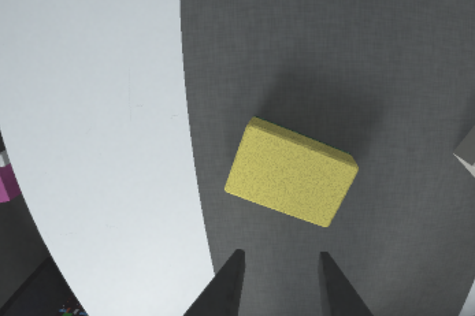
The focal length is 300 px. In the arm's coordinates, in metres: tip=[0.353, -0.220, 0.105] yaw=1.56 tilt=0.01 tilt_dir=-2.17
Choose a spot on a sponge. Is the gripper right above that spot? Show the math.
Sponge: pixel (290, 171)
Spot straight below the gripper: (285, 173)
Offset right in the image ≈ 0.005 m
Offset up in the image ≈ 0.002 m
Image right, in the arm's axes = (cos(yaw), sin(yaw)) = (cos(1.56), sin(1.56)) = (0.011, 1.000)
Image up, in the arm's axes = (-sin(yaw), cos(yaw)) = (-1.000, 0.011)
Move = offset right × image right + offset up × image up = 0.005 × (0.011, 1.000) + 0.002 × (-1.000, 0.011) = (-0.002, 0.005) m
Target = tip + move = (0.353, -0.220) + (-0.002, 0.005) = (0.351, -0.215) m
Length of the move = √((-0.002)² + 0.005²) = 0.005 m
Lined up (within 0.02 m)? 0.005 < 0.02, so yes
